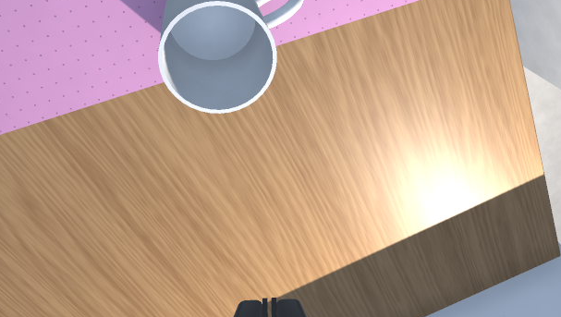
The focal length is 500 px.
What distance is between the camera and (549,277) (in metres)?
0.674

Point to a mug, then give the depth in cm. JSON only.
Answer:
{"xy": [221, 40], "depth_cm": 45.0}

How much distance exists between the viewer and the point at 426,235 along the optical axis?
0.628 m

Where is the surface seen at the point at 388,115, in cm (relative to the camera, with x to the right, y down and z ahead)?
(11.5, -4.6, 52.7)

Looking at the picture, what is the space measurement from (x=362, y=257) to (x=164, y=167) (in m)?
0.276

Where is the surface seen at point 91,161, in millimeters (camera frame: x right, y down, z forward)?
(-189, 3, 499)

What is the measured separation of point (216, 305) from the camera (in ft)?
2.073

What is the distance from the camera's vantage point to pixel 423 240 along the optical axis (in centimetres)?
63.2

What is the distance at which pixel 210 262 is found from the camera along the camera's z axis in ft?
1.947

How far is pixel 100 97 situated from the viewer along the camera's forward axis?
0.465 meters

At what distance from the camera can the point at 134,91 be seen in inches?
18.38

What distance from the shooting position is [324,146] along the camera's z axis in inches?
21.03
